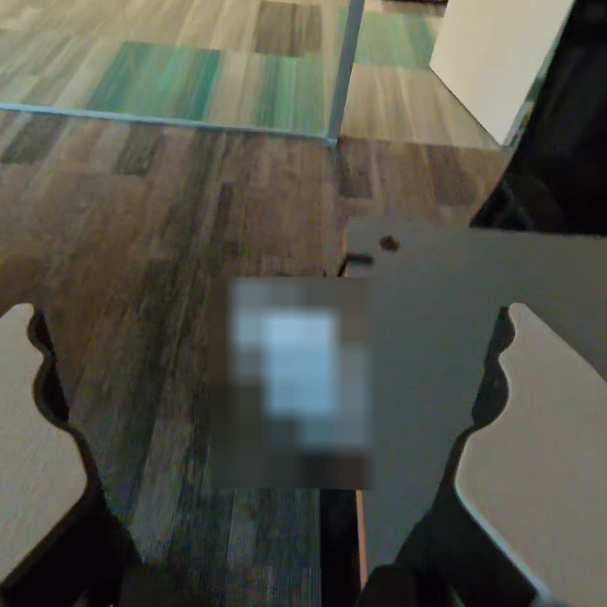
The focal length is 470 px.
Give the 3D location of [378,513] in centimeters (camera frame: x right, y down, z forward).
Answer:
(8.4, 24.2, 54.0)

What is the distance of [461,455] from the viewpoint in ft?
0.253

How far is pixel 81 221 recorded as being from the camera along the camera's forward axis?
1841 mm

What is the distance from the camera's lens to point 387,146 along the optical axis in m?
2.453

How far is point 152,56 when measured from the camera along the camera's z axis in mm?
2818

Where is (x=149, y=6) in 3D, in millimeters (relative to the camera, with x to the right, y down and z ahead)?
(-1082, -2055, 3299)

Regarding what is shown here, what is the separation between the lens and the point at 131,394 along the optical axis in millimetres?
1381

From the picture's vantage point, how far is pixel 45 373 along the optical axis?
0.089 meters

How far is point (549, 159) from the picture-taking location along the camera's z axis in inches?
46.81

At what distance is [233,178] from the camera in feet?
7.039

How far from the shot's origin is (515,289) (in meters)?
0.805

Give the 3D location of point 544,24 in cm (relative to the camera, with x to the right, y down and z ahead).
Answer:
(104.8, -122.7, 222.2)
